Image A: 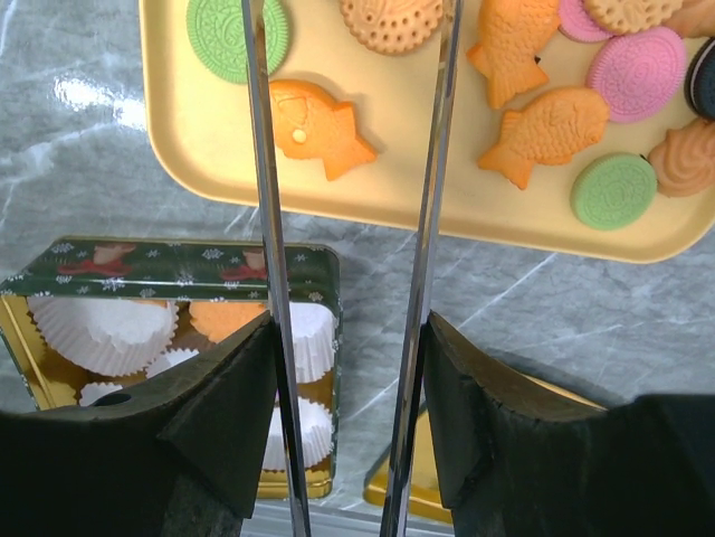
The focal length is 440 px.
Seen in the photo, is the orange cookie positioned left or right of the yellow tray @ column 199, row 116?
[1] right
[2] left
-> 1
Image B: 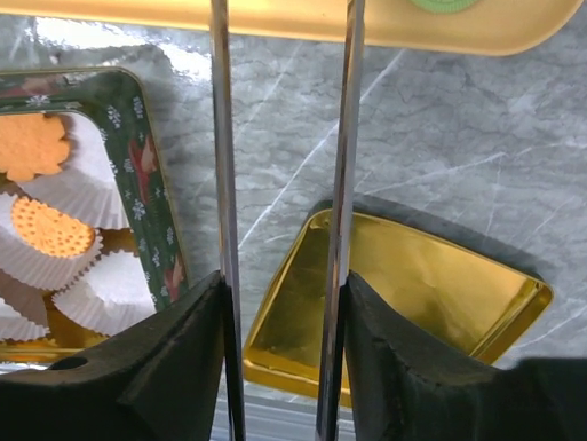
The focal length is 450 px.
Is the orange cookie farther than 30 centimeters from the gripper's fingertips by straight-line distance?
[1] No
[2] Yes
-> 1
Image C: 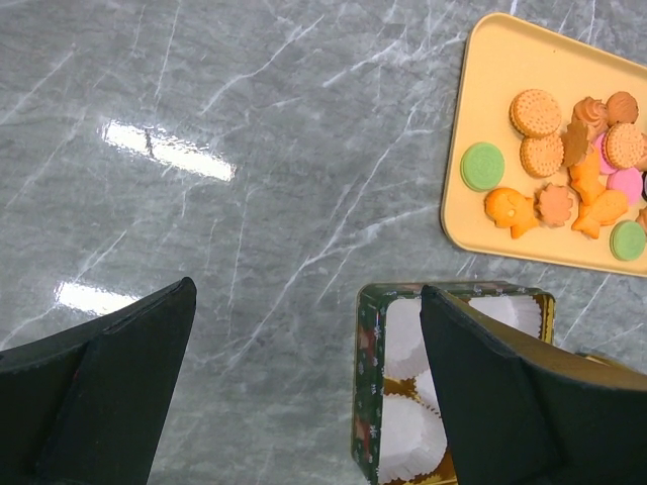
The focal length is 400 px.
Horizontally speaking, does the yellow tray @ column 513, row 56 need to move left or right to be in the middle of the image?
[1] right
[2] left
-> 2
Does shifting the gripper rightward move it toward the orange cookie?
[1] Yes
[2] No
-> 1
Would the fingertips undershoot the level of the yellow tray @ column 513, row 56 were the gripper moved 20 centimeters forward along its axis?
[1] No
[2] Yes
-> 2
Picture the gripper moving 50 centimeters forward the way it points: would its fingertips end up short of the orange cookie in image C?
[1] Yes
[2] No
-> 2
